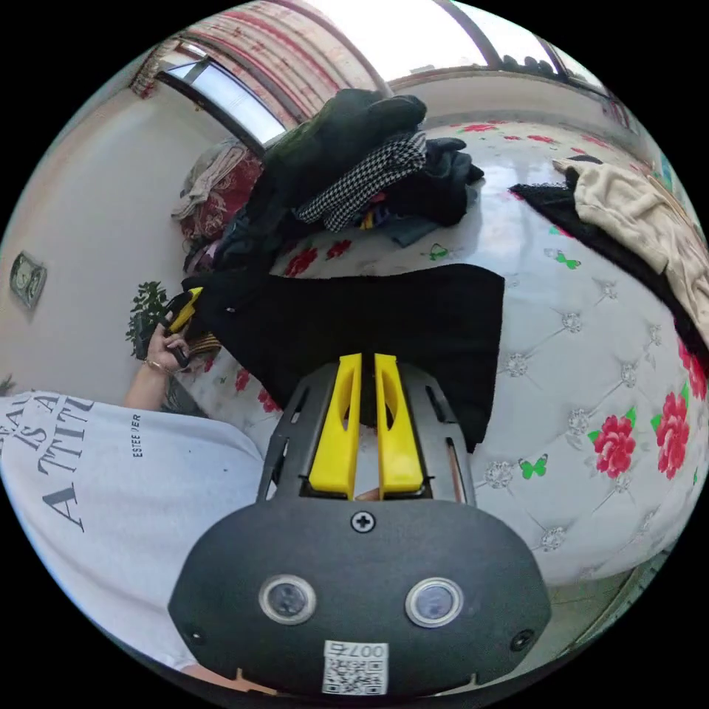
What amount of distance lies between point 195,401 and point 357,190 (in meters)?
1.087

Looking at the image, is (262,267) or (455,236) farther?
(262,267)

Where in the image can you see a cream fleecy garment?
(650, 215)

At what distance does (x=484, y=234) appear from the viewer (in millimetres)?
370

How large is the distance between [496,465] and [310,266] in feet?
2.506

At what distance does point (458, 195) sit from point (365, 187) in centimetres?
22.1

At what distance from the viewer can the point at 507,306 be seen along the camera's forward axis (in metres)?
0.295

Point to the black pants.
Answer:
(384, 317)

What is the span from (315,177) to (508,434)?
0.657m

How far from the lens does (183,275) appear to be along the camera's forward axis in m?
1.336

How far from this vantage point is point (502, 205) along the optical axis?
0.369 m

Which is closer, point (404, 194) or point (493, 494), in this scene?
point (493, 494)

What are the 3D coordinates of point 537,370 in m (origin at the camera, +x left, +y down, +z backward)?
(-0.280, 0.016, -0.237)

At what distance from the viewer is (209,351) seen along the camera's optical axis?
889 millimetres

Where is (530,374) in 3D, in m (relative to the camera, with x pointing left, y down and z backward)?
(-0.268, 0.022, -0.241)

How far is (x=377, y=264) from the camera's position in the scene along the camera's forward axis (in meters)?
0.511

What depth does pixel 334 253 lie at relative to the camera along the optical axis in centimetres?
64.6

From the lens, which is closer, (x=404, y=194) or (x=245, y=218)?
(x=404, y=194)

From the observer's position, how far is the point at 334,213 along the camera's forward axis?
48.5 cm

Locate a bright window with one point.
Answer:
(413, 29)
